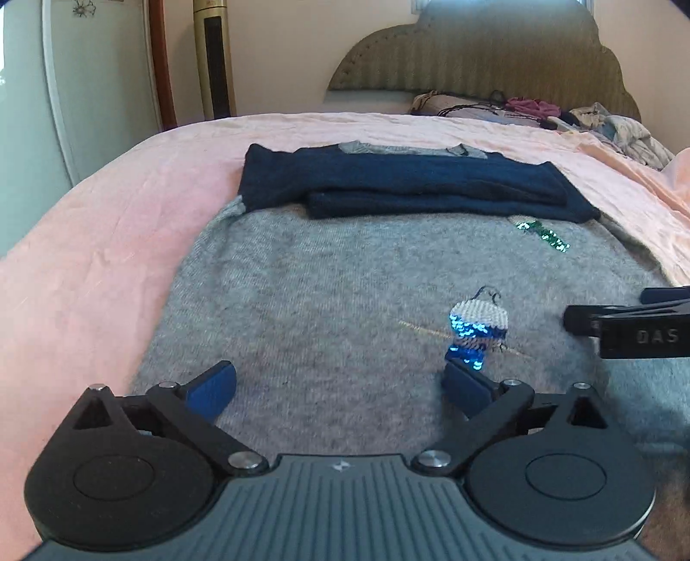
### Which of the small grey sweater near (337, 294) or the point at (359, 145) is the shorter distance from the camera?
the small grey sweater near (337, 294)

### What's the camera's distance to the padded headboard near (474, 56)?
1089 millimetres

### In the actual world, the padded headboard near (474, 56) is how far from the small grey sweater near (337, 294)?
1513 millimetres

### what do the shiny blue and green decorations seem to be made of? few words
sequins

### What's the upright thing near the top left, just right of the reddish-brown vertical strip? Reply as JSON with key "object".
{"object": "tall gold and black tower, looks like a tower fan"}

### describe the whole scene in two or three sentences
A grey sweater with navy sleeves folded across its far end is laid out on a bed with a pale pink cover. Black gripper parts reach in along the bottom and right edges of the view. A padded headboard and a pile of clothes or fabric are at the back.

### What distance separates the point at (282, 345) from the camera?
154 millimetres

